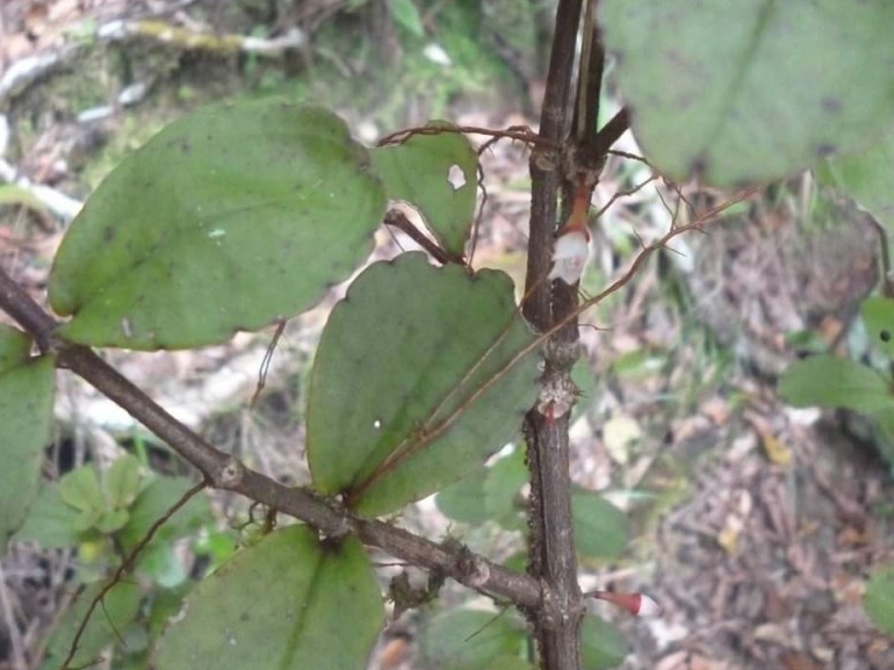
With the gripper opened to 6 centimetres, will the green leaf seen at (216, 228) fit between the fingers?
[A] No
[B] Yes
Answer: B
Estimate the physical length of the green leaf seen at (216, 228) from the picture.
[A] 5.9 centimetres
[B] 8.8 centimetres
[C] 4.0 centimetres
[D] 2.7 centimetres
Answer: A
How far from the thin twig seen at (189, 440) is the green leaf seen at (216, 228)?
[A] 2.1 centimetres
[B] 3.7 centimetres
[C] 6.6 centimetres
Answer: B
